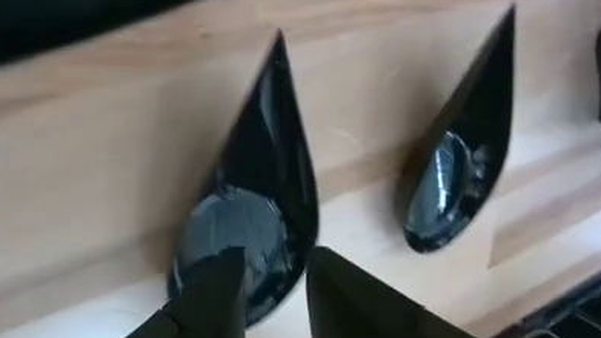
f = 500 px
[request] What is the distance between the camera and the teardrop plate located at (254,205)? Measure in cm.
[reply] The camera is 13.8 cm from the teardrop plate located at (254,205).
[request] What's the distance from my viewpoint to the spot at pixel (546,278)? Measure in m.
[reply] 0.300 m or so.
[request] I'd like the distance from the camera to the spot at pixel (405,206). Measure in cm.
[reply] It's roughly 19.2 cm from the lens.
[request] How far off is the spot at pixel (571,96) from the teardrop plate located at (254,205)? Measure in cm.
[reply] Straight line: 17.1 cm.
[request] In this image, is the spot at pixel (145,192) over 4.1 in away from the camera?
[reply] Yep.
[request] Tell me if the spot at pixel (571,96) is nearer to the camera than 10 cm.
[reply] Nope.
